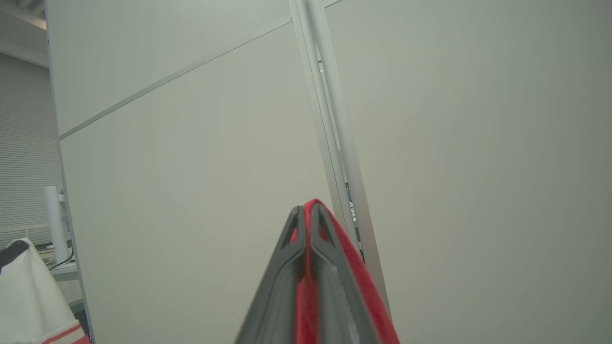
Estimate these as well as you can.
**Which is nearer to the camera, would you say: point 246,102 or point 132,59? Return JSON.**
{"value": "point 246,102"}

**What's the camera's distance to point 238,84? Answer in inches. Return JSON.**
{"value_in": 21}

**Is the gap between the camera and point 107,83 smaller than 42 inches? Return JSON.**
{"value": true}

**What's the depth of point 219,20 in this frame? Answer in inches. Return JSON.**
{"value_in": 21}

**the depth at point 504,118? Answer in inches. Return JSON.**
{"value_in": 15}

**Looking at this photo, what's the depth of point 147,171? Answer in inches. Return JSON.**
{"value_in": 25}

